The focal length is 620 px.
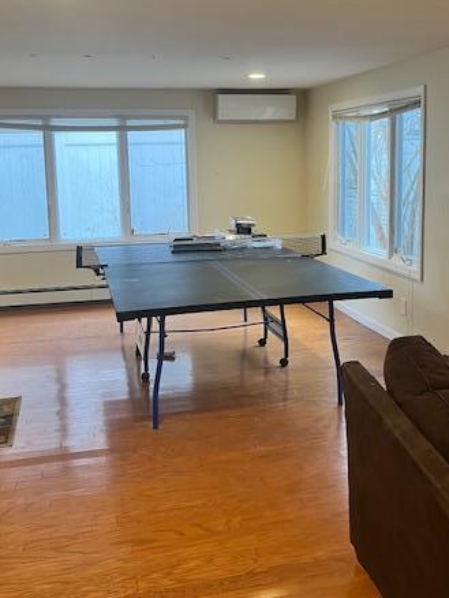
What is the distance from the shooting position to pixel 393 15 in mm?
3091

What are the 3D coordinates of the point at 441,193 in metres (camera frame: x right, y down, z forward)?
(1.50, -0.73, 4.20)

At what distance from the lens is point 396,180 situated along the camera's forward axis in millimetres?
5017

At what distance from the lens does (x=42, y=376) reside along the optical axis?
14.9 ft

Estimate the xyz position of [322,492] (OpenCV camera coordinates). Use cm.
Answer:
(45, 87, 289)

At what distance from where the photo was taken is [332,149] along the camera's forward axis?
6.13 m

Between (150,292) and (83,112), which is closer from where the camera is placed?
(150,292)

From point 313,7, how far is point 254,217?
4078 millimetres

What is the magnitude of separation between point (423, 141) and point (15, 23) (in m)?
2.77

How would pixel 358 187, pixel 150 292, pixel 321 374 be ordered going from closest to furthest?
pixel 150 292 < pixel 321 374 < pixel 358 187

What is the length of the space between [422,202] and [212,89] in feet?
9.77

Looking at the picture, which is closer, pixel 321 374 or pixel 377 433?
pixel 377 433

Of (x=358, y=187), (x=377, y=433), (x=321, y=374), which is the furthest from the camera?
(x=358, y=187)

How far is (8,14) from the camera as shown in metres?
3.07

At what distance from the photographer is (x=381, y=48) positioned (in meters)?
4.05

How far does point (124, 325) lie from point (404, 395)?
14.1ft

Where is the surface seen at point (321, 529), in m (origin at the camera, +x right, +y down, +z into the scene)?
(0.40, 0.93, 2.61)

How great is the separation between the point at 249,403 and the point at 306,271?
0.93 m

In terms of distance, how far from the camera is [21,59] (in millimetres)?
4456

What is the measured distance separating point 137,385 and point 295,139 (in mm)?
3720

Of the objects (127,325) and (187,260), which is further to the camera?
(127,325)

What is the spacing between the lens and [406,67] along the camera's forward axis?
14.9 feet

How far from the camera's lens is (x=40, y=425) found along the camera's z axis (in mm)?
3723
